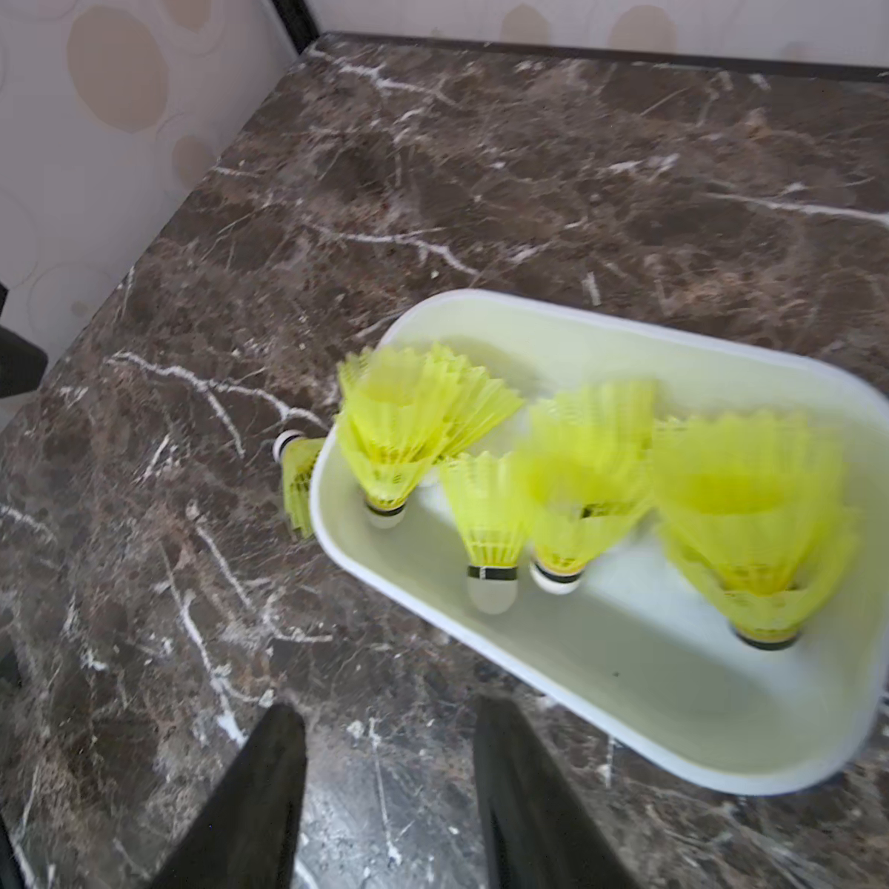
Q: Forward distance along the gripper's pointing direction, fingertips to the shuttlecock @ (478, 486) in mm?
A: 156 mm
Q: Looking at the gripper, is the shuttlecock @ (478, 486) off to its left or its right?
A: right
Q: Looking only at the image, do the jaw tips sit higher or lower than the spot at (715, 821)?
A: higher
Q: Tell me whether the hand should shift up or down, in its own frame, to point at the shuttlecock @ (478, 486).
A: down
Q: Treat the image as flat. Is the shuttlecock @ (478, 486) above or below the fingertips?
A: above
